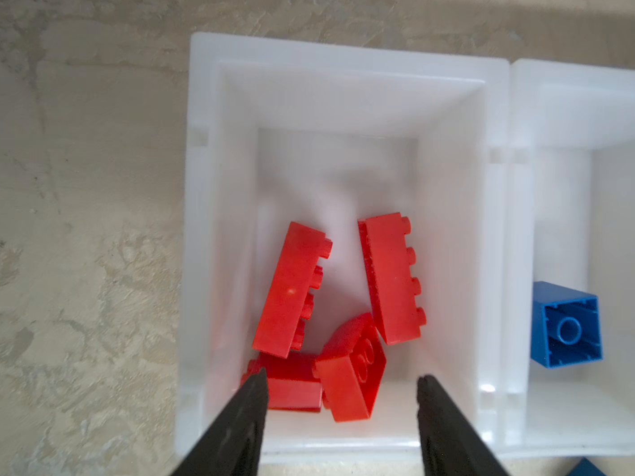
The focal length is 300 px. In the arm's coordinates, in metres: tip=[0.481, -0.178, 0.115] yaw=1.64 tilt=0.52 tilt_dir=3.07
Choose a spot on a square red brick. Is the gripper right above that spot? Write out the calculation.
Square red brick: at (350, 381)
Going straight down, the gripper lands at: (330, 320)
Error right in the picture ≈ 0.008 m
Error up in the picture ≈ -0.019 m
Picture right, in the arm's axes = (cos(yaw), sin(yaw)) = (cos(1.64), sin(1.64)) = (-0.069, 0.998)
Picture up, in the arm's axes = (-sin(yaw), cos(yaw)) = (-0.998, -0.069)
Move = error right × picture right + error up × picture up = 0.008 × (-0.069, 0.998) + (-0.019) × (-0.998, -0.069) = (0.018, 0.009) m
Goal = tip + move = (0.481, -0.178) + (0.018, 0.009) = (0.499, -0.169) m
Length of the move = √(0.018² + 0.009²) = 0.02012 m
Lined up (within 0.02 m)? 0.02012 ≥ 0.02, so no
